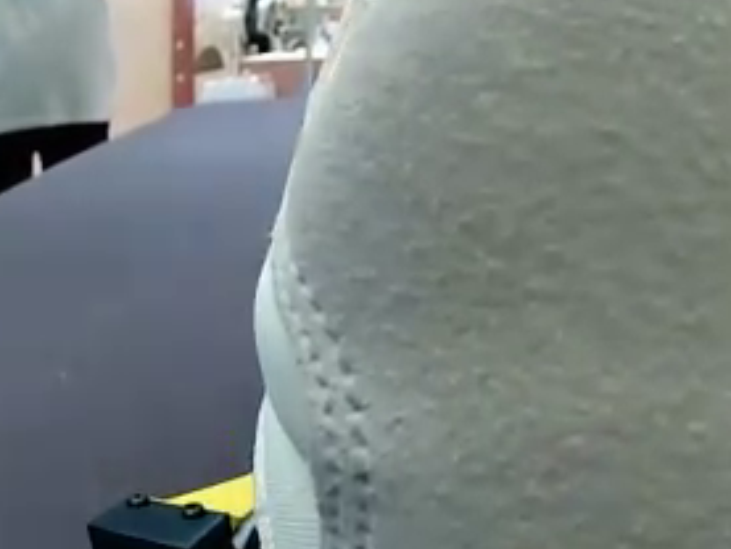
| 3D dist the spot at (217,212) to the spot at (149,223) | 4.7 cm |
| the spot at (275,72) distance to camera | 245.3 cm |
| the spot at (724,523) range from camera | 3.8 cm |
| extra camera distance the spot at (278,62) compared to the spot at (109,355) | 223.6 cm |
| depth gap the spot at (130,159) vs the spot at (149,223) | 17.2 cm |
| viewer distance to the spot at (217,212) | 35.4 cm |
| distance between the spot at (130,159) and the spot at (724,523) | 56.5 cm |
